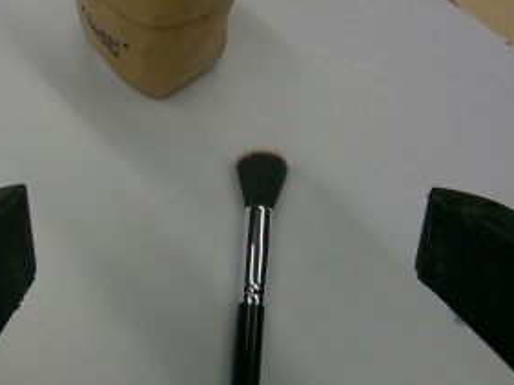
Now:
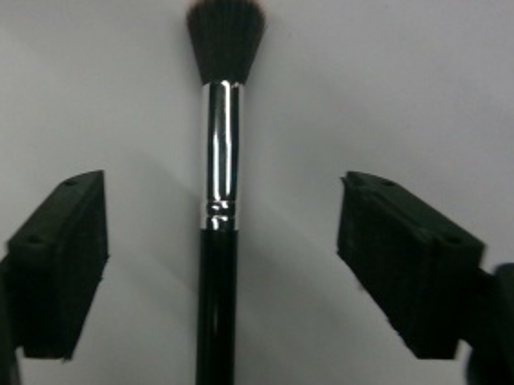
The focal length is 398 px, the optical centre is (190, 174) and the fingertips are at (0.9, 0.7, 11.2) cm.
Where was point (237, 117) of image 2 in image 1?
[268, 230]
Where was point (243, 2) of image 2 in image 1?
[276, 158]
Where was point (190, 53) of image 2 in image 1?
[238, 187]
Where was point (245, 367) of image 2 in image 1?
out of view
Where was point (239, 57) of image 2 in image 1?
[272, 191]
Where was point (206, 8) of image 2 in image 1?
[253, 158]
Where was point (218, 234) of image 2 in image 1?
[251, 307]
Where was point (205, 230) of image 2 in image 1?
[241, 304]
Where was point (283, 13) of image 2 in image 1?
[300, 168]
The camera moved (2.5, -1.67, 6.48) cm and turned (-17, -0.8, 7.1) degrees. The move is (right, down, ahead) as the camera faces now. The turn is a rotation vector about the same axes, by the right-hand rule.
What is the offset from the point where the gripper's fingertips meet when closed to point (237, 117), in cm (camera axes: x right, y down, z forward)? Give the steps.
Match in image 1: (268, 230)
Lens distortion: small
With the camera's turn undone = (268, 230) rotated by (17, 0.8, -7.1) degrees = (273, 101)
Shift in x = 273 - 237 = 36 px
Pixels from centre = 273 - 190 = 83 px
Depth = (focal length * move right - pixels from centre * move ahead) / shift = (398 * 2.5 - 83 * 6.48) / 36 = (995 - 537.84) / 36 = 457.16 / 36 = 12.7 cm
Right of the camera = (x - centre x) * depth / focal length = (237 - 190) * 12.7 / 398 = 1.5 cm
Down from the camera = (y - centre y) * depth / focal length = (117 - 174) * 12.7 / 398 = -1.8 cm
From the fingertips = (right, down, depth) - fingertips = (1.5, -1.8, 12.7) - (0.9, 0.7, 11.2) = (0.6, -2.5, 1.5) cm
Would closing now pinch that exact spot? no
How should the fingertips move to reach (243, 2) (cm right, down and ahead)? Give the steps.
Match in image 1: (276, 158)
Lens distortion: small
With the camera's turn undone = (276, 158) rotated by (17, 0.8, -7.1) degrees = (277, 23)
Shift in x = 277 - 243 = 34 px
Pixels from centre = 277 - 190 = 87 px
Depth = (focal length * move right - pixels from centre * move ahead) / shift = (398 * 2.5 - 87 * 6.48) / 34 = (995 - 563.76) / 34 = 431.24 / 34 = 12.7 cm
Right of the camera = (x - centre x) * depth / focal length = (243 - 190) * 12.7 / 398 = 1.7 cm
Down from the camera = (y - centre y) * depth / focal length = (2 - 174) * 12.7 / 398 = -5.5 cm
From the fingertips = (right, down, depth) - fingertips = (1.7, -5.5, 12.7) - (0.9, 0.7, 11.2) = (0.8, -6.2, 1.5) cm
Would closing now pinch that exact spot? no
